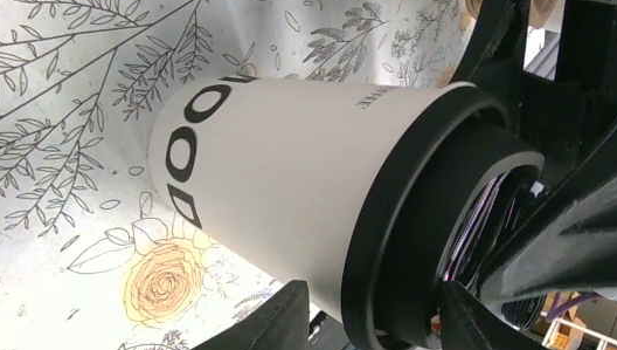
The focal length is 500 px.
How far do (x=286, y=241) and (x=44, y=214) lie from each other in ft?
0.289

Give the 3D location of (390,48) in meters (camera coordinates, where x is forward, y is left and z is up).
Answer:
(0.313, -0.052, 0.077)

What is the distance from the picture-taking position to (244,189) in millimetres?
158

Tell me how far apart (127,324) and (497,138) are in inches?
6.57

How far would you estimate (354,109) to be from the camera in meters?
0.149

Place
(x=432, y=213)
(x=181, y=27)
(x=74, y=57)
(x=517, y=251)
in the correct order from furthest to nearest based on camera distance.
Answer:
(x=181, y=27)
(x=74, y=57)
(x=517, y=251)
(x=432, y=213)

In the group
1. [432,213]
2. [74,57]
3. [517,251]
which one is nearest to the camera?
[432,213]

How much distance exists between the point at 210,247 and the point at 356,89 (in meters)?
0.117

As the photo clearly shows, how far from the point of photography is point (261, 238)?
6.13 inches

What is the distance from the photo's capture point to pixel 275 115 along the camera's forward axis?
0.164 meters

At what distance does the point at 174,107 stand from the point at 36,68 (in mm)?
45

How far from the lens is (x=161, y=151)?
195mm

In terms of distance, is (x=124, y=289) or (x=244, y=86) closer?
(x=244, y=86)

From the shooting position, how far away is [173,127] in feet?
0.629

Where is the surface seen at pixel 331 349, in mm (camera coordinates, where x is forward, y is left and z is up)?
(351, -16, -124)

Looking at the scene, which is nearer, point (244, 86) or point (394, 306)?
point (394, 306)

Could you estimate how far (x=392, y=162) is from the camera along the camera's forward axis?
12.7 cm

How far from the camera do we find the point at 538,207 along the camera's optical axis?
150 mm

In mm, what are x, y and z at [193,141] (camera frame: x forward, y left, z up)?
(181, 39, 11)

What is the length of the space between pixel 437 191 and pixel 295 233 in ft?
0.138

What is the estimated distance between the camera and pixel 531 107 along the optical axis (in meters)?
0.223

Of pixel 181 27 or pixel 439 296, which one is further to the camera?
pixel 181 27

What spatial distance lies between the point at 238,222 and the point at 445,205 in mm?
69
